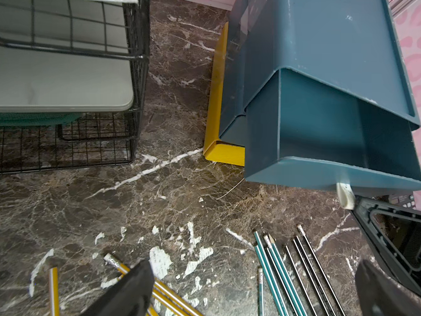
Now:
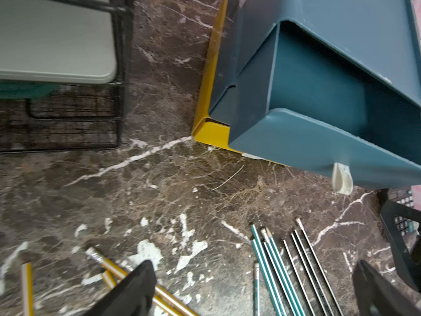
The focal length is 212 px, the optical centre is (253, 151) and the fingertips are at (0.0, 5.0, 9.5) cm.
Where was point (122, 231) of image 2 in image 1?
[135, 239]
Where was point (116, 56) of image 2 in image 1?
[134, 88]
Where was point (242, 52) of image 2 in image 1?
[246, 86]
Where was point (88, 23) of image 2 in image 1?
[111, 65]
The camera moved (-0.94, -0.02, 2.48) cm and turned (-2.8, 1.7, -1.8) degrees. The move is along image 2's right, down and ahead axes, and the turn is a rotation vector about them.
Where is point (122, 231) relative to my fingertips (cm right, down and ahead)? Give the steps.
Same point in image 1: (135, 239)
Lens distortion: small
With the camera's turn undone = (135, 239) rotated by (2.8, -1.7, 1.8) degrees = (126, 225)
Disparity in y = 225 - 231 = -6 px, too small to triangulate
Depth ≈ 24.5 cm
Right of the camera ≈ -15.2 cm
Down from the camera ≈ 8.7 cm
From the fingertips = (right, down, depth) - fingertips = (-15.2, 8.7, 24.5) - (0.0, 5.0, 9.5) = (-15.2, 3.7, 15.0) cm
Would closing now pinch that exact spot? no
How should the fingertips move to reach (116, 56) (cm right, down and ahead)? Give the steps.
Same point in image 1: (134, 88)
Lens distortion: small
With the camera's turn undone = (134, 88) rotated by (2.8, -1.7, 1.8) degrees = (126, 71)
Disparity in y = 71 - 56 = 15 px
Pixels from centre = 71 - 151 = -80 px
Depth = (focal length × move down - pixels from centre × move ahead) / disparity = (212 × (-0.02) - (-80) × 2.48) / 15 = (-4.24 - (-198.4)) / 15 = 194.16 / 15 = 12.9 cm
Right of the camera ≈ -8.4 cm
Down from the camera ≈ -5.4 cm
From the fingertips = (right, down, depth) - fingertips = (-8.4, -5.4, 12.9) - (0.0, 5.0, 9.5) = (-8.4, -10.4, 3.4) cm
Would closing now pinch that exact spot? no
